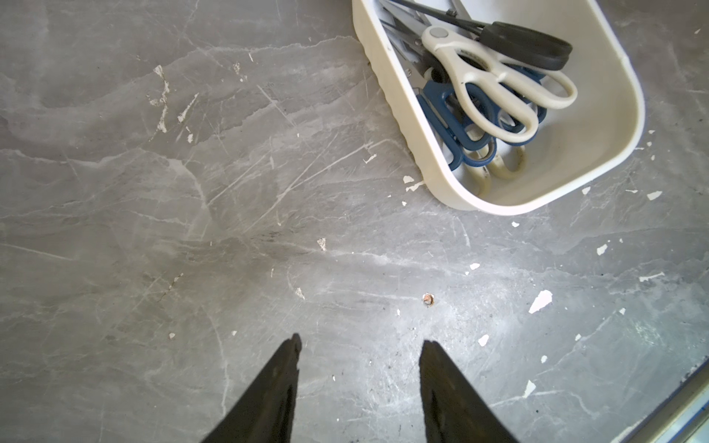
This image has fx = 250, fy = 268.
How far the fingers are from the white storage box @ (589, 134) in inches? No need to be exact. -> 9in.
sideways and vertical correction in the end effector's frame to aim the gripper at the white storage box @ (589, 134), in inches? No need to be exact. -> Right by 7in, up by 2in.
